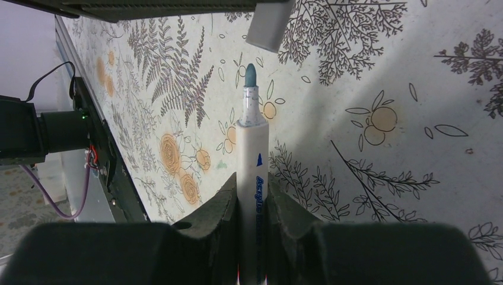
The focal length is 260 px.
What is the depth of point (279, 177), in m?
0.146
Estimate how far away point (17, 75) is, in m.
0.581
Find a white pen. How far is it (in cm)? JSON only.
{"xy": [252, 142], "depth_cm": 9.1}
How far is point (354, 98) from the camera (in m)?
0.109
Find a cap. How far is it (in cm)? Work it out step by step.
Pixel: (270, 27)
Endpoints: (253, 16), (285, 26)
Apparent span = √((285 - 253)² + (26 - 16)²) = 34 px
Physical span ≈ 1.2 cm
Distance from the camera = focal length · physical span / apparent span = 260 · 1.2 / 34 = 9.2 cm
